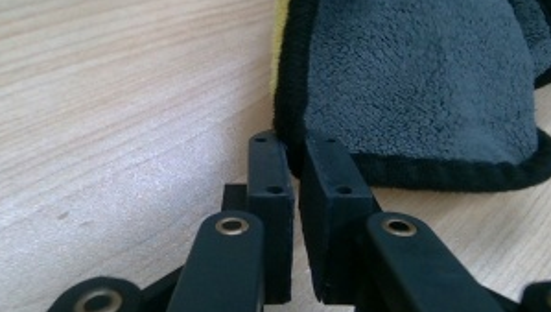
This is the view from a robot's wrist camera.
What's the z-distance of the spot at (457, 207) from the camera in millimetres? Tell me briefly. Approximately 148mm.
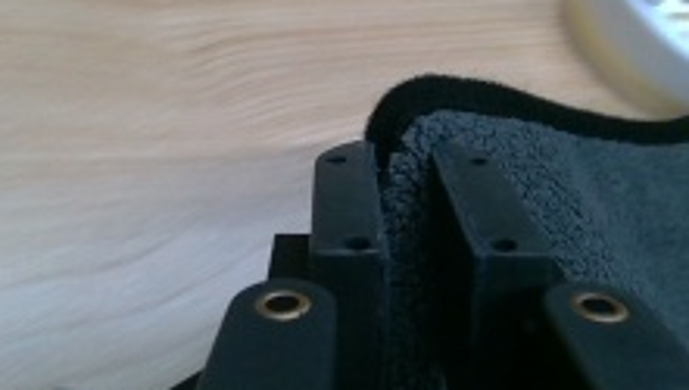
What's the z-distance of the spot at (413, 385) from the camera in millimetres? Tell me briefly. Approximately 92mm.
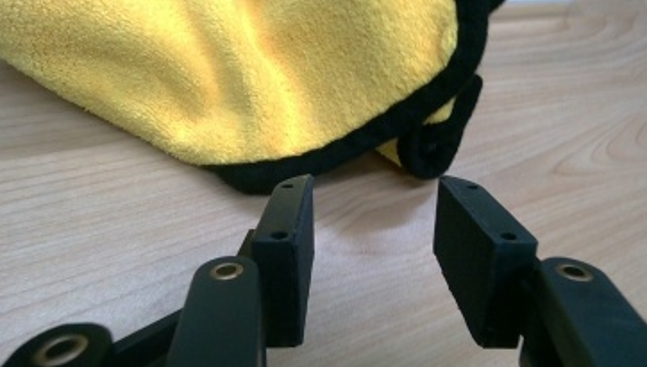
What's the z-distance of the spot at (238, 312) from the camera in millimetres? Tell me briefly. Approximately 60mm.
